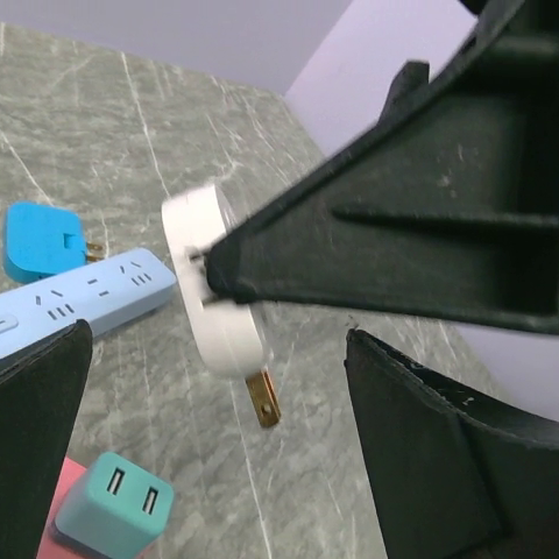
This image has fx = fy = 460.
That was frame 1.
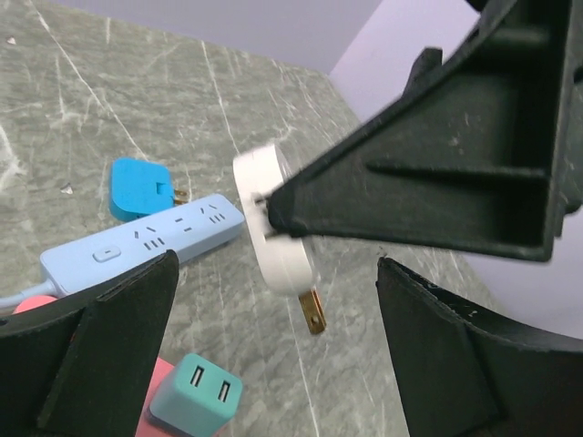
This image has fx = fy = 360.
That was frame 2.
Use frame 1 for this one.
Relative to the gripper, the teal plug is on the left.
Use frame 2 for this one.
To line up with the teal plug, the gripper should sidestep left.
